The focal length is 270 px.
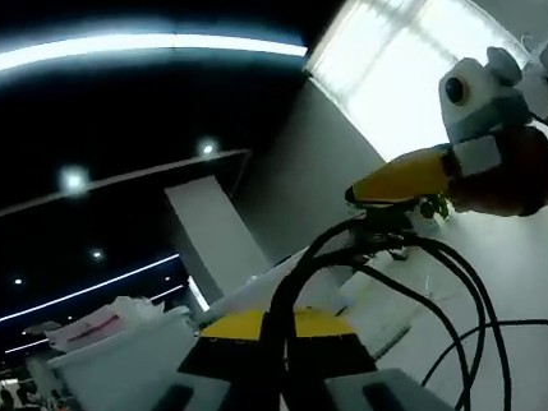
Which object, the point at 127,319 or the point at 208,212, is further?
the point at 208,212

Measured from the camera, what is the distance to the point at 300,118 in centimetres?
318.3

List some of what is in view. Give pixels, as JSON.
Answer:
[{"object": "cable", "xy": [482, 312]}]

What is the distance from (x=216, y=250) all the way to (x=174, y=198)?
827mm

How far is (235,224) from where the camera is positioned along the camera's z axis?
10.771 feet

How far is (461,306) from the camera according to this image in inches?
11.83

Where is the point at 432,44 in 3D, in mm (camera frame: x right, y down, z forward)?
(1423, -1404, 1771)

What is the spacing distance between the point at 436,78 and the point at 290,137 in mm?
1972

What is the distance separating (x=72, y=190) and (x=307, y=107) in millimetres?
2853

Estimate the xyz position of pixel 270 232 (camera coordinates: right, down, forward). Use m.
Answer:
(-0.062, 0.439, 4.293)

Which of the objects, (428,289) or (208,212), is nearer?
(428,289)

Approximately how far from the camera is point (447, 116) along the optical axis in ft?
0.627

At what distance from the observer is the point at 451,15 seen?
4.984ft

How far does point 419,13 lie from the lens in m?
1.723

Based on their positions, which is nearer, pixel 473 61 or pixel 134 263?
pixel 473 61

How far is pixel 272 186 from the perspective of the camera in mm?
3941

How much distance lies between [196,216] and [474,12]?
3.622 metres

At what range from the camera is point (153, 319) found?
574 mm
